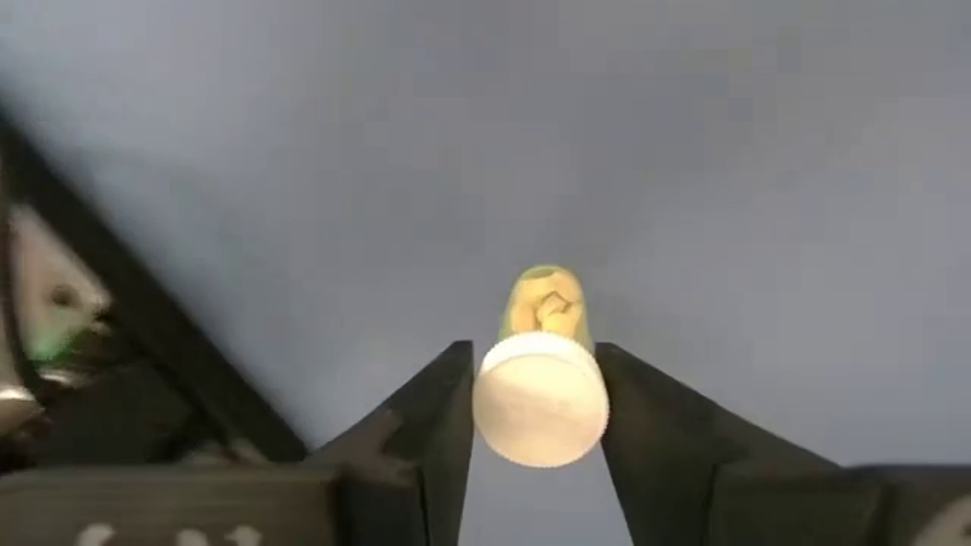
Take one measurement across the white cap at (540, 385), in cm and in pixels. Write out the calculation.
Physical span ~ 2.5 cm
Edge pixels: (540, 332), (540, 466)
Span in pixels = 466 - 332 = 134 px
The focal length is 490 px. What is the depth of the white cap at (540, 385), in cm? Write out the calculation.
Distance = focal length * physical span / span in pixels = 490 * 2.5 / 134 = 9.1 cm
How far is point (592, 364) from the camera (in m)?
0.091
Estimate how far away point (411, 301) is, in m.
0.174
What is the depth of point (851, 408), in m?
0.168
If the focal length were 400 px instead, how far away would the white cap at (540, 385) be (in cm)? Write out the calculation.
Distance = focal length * physical span / span in pixels = 400 * 2.5 / 134 = 7.5 cm
